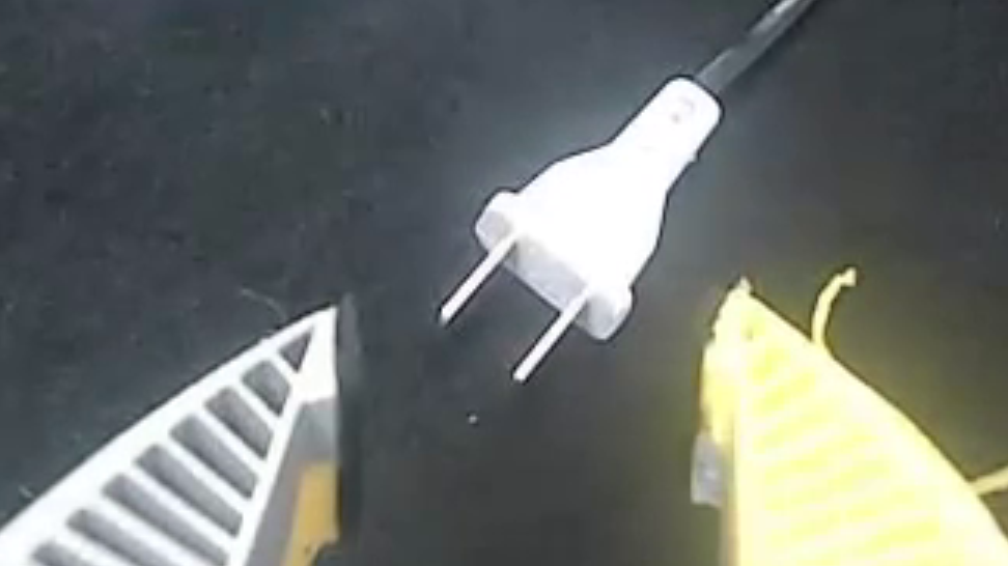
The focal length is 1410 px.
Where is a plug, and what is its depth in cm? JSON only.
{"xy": [574, 237], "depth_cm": 19.1}
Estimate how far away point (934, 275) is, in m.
0.21
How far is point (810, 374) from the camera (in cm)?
12.1
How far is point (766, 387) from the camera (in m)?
0.12
